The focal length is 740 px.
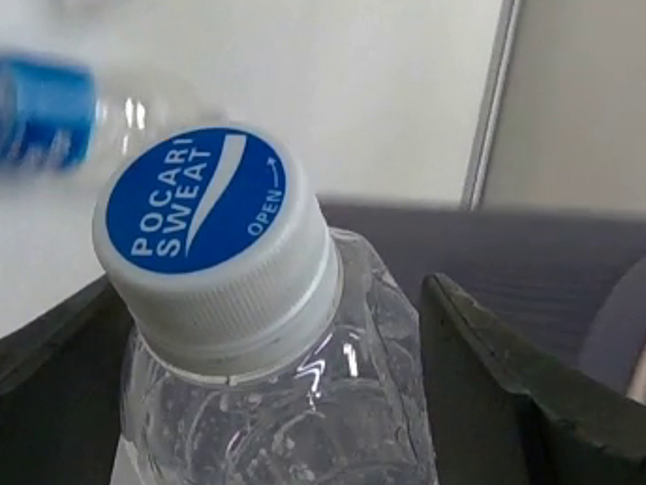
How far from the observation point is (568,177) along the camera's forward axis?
673 millimetres

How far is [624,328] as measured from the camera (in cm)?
26.2

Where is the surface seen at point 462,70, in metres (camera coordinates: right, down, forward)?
(0.126, -0.155, 0.659)

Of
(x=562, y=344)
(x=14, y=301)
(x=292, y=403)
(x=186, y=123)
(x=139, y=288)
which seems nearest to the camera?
(x=139, y=288)

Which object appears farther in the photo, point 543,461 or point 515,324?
point 515,324

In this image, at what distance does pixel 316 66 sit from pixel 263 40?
0.052m

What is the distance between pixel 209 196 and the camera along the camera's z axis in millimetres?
108

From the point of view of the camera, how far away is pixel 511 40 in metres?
0.713

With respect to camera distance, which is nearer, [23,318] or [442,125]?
[23,318]

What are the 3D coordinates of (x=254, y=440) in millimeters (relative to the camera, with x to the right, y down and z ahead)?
(-13, 37, 139)

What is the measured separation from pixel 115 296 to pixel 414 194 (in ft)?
1.709

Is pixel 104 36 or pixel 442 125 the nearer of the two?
pixel 104 36

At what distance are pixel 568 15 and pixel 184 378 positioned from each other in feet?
2.202

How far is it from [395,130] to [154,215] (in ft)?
1.674

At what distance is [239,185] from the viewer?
0.109m

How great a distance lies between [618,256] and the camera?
0.312 m

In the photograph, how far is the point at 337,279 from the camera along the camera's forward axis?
4.92 inches

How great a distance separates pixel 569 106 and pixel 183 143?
629 mm

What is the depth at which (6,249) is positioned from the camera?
39.1cm

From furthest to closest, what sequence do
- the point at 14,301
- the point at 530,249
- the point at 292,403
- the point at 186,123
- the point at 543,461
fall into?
the point at 186,123 → the point at 14,301 → the point at 530,249 → the point at 292,403 → the point at 543,461

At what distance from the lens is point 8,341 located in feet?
0.347

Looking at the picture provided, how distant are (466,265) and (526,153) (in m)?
0.397

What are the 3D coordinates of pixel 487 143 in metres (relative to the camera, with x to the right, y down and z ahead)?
(0.157, -0.095, 0.706)
